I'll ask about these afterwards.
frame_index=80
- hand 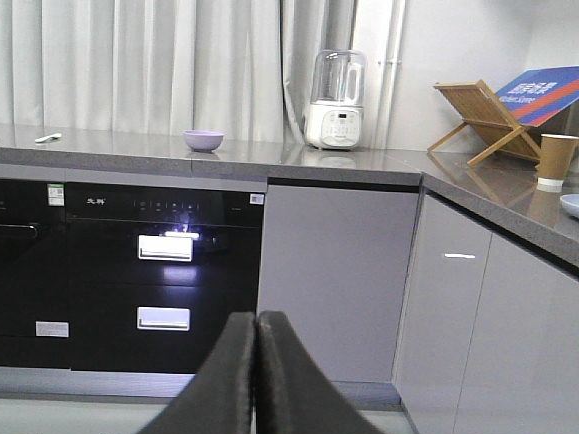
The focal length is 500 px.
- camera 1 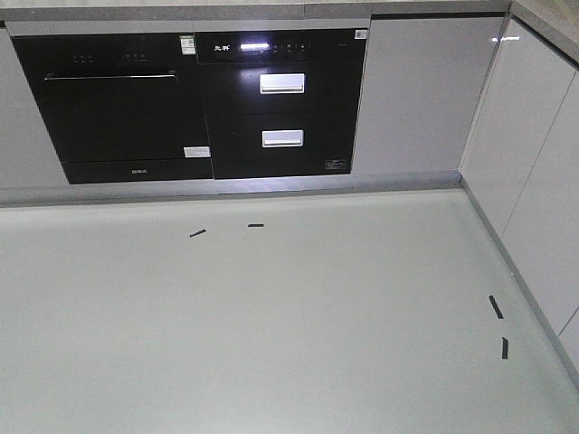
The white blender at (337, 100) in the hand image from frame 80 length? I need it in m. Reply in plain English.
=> My estimate is 0.3m.
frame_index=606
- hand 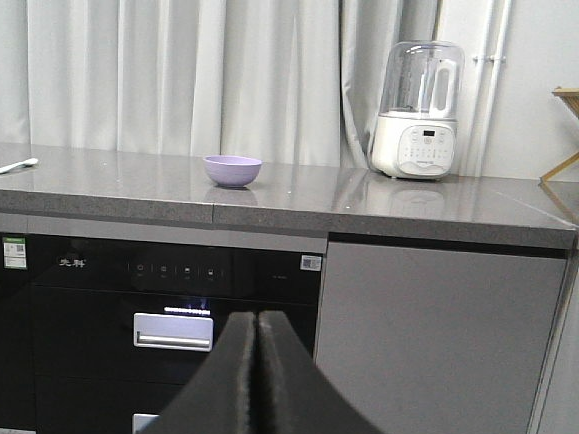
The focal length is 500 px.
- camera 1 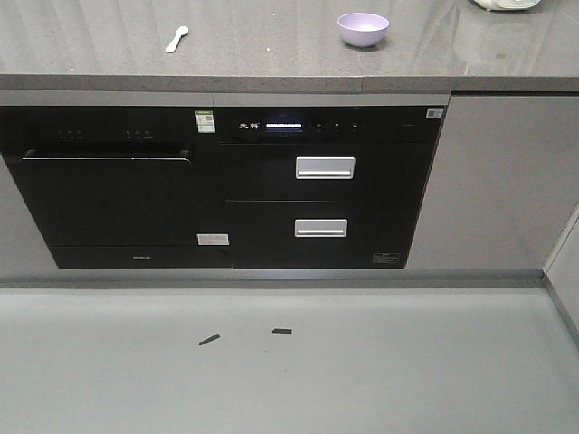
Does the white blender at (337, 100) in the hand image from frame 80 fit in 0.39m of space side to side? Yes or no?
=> Yes
